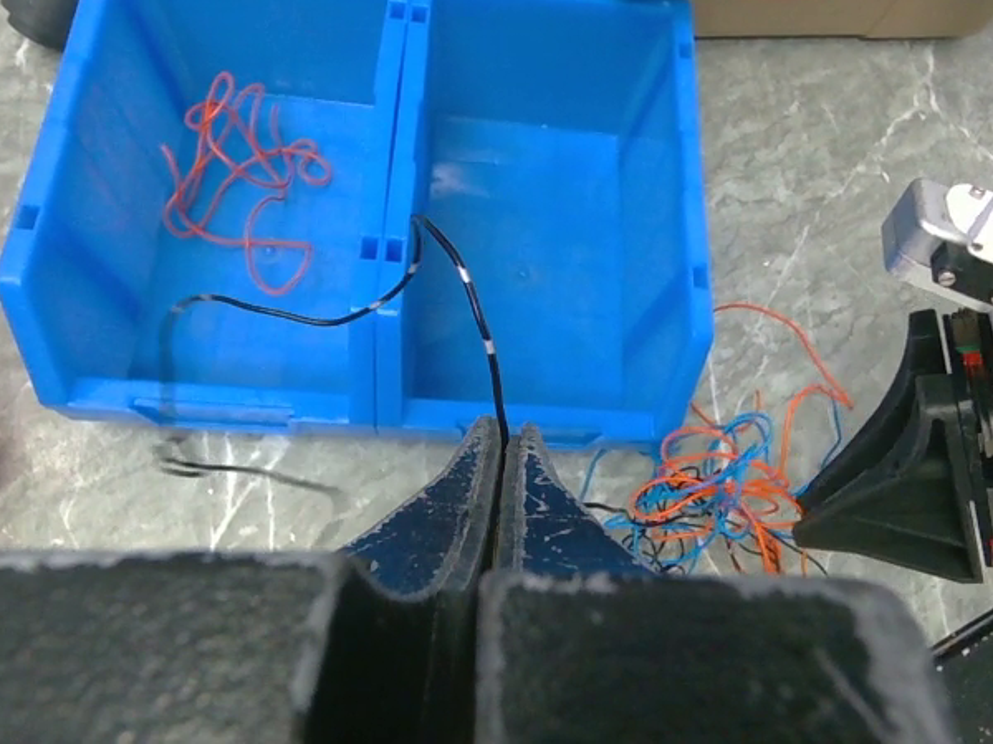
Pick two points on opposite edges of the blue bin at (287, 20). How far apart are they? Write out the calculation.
Real span: about 14.9 cm
Edge pixels: (32, 164), (384, 203)
Span in pixels = sqrt((384 - 32)^2 + (203 - 164)^2) = 354 px
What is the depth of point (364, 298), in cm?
30.7
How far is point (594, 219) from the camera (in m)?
0.465
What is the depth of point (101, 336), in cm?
35.3
